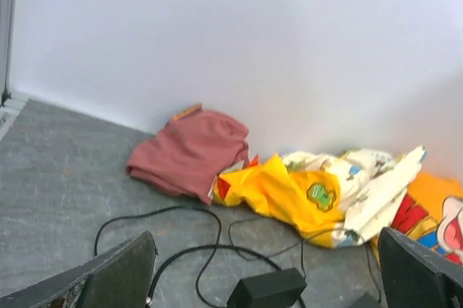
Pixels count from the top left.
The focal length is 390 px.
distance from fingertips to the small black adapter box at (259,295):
0.398 m.
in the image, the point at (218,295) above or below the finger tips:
Below.
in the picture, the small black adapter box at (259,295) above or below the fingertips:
Below.
